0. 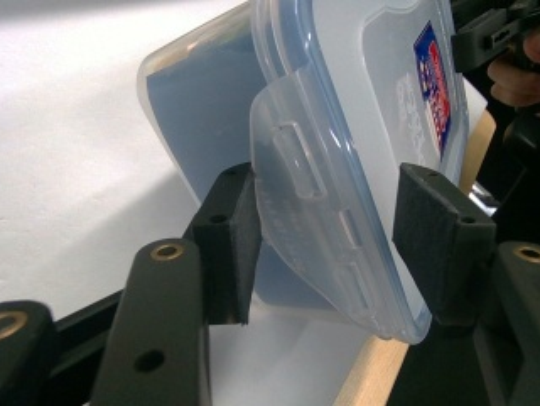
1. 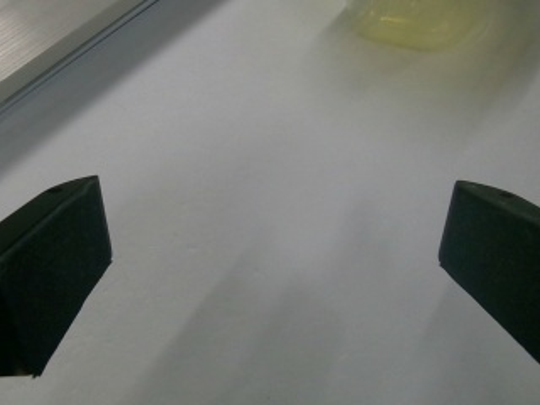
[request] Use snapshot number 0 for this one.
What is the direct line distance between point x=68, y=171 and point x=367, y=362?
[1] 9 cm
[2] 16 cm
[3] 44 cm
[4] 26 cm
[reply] 2
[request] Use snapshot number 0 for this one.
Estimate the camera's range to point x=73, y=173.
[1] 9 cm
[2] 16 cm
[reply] 2
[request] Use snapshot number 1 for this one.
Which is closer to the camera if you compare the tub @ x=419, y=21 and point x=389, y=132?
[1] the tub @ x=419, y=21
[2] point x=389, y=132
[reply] 2
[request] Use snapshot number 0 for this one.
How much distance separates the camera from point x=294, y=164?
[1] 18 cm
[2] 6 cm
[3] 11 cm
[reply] 3
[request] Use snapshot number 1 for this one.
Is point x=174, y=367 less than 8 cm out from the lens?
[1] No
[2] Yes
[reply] 1
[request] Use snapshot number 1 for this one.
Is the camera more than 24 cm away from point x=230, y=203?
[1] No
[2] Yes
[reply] 1
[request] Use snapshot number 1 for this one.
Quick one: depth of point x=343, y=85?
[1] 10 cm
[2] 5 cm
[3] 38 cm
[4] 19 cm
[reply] 4
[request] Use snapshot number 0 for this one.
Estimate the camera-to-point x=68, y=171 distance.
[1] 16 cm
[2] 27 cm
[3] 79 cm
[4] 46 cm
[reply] 1
